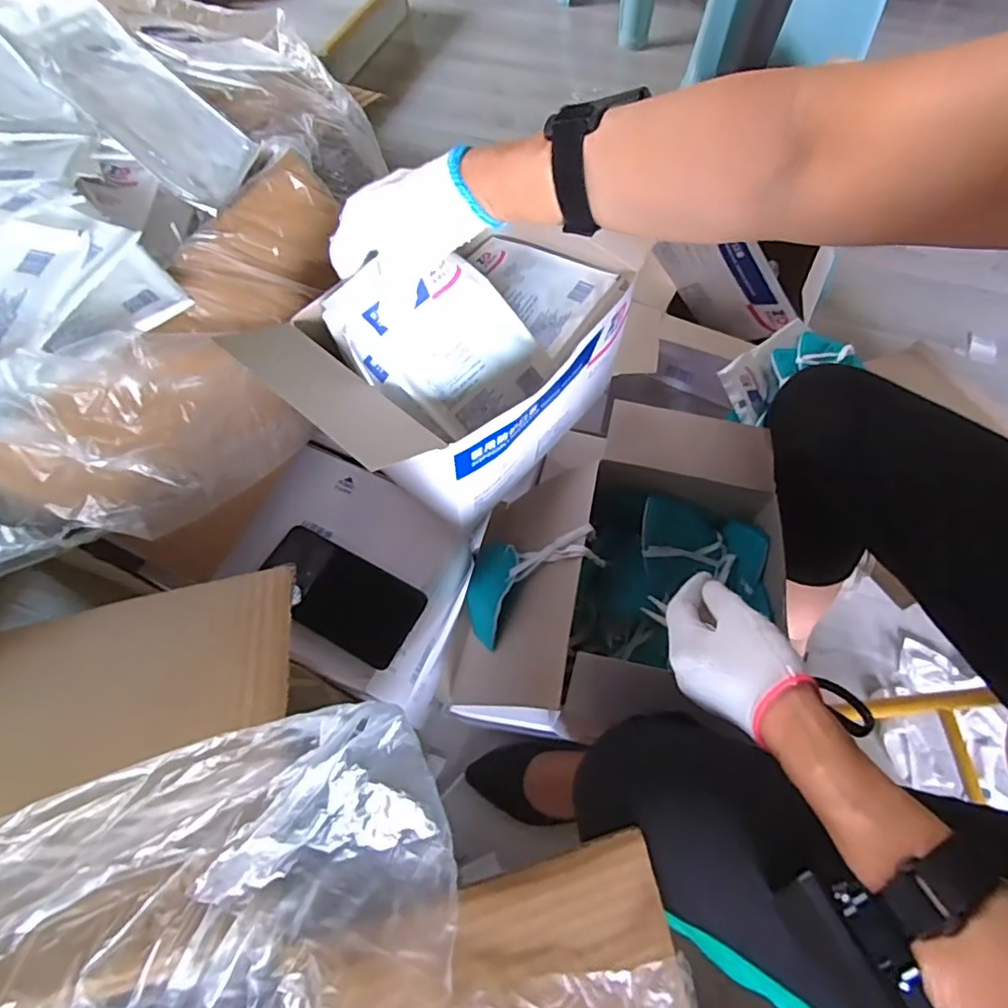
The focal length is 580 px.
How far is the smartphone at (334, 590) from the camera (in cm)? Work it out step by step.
Edge pixels: (268, 555), (407, 638)
True span across the line of sight ≈ 15.3 cm
Span in pixels = √((407 − 268)² + (638 − 555)²) = 162 px
Depth = focal length × true span / span in pixels = 580 × 15.3 / 162 = 54.8 cm
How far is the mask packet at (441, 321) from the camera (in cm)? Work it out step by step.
Edge pixels: (328, 332), (531, 333)
True span across the line of sight ≈ 17.2 cm
Span in pixels = √((531 − 328)² + (333 − 332)²) = 203 px
Depth = focal length × true span / span in pixels = 580 × 17.2 / 203 = 49.1 cm
